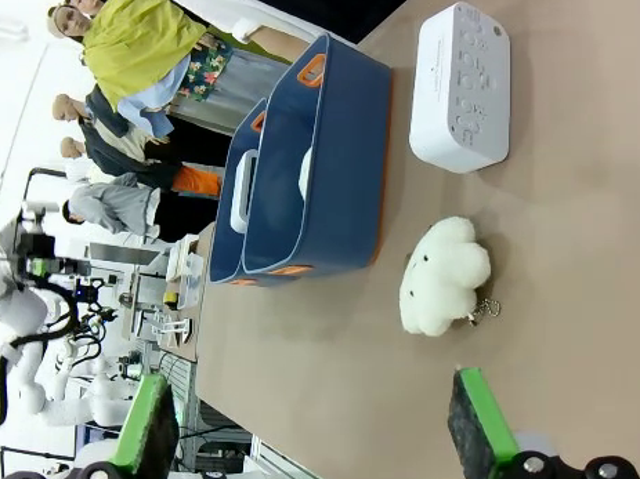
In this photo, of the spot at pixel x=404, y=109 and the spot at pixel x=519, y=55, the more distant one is the spot at pixel x=404, y=109.
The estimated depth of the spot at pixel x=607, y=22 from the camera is 306 mm.
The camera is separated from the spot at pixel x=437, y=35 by 386 mm.
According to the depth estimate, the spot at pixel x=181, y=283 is 2481 mm from the camera.
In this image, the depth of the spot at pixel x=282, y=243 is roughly 695 mm.
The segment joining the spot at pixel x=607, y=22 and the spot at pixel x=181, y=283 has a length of 2392 mm.
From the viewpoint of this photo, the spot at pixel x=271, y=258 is 683 mm away.
